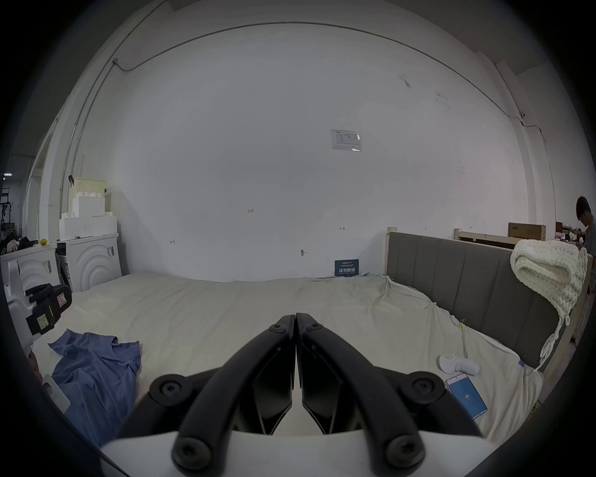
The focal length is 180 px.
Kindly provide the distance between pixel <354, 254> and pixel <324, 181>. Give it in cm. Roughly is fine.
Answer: Best guess: 54 centimetres.
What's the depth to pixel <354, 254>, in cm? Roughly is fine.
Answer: Depth: 120 centimetres.
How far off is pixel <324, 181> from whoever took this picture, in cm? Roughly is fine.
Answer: Roughly 114 centimetres.
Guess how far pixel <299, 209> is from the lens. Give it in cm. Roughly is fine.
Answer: About 115 centimetres.
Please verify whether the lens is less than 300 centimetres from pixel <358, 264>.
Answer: yep
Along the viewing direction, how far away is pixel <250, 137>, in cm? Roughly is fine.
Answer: 108 centimetres.
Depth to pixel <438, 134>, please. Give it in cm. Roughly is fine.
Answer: Its depth is about 112 centimetres.
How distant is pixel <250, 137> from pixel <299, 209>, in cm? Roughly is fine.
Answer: ~63 centimetres
